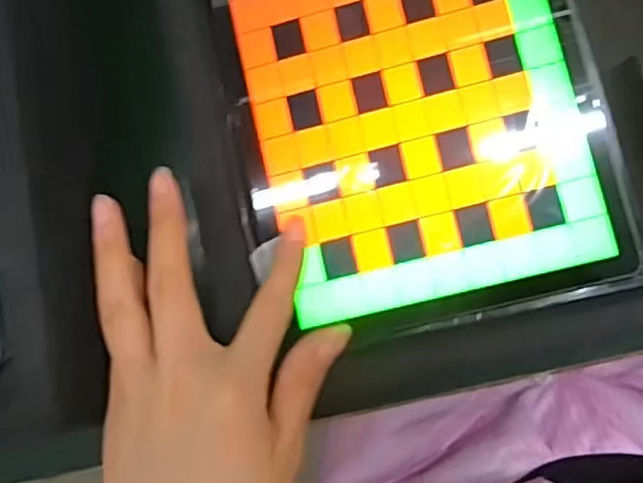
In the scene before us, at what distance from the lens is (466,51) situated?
28.7cm

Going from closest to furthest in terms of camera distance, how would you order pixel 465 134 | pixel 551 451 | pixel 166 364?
pixel 166 364 < pixel 465 134 < pixel 551 451

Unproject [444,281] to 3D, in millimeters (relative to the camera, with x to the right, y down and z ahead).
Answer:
(56, 17, 292)

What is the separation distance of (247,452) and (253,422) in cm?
1.1

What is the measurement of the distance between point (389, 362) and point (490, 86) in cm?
13.5

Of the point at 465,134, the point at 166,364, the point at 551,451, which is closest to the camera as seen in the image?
the point at 166,364

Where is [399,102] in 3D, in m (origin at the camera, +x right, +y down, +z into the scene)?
(0.037, -0.065, 0.295)

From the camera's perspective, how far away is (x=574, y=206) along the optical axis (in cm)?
27.9

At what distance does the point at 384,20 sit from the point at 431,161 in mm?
71

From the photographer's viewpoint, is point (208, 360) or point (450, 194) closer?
point (208, 360)

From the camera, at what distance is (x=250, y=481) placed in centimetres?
25.8

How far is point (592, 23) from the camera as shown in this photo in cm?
27.2

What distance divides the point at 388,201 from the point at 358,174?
0.019 metres

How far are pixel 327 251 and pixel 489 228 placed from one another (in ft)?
0.247

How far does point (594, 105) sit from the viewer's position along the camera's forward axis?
10.76 inches

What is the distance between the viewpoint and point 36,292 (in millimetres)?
277

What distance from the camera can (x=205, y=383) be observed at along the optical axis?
0.841 feet

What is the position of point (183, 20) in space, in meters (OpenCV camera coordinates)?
(-0.065, -0.105, 0.303)

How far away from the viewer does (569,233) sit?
0.280m

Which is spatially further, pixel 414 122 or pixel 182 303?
pixel 414 122

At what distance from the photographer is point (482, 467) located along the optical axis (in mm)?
392

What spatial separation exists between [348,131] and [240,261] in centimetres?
7.8

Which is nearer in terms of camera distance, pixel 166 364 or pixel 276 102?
pixel 166 364
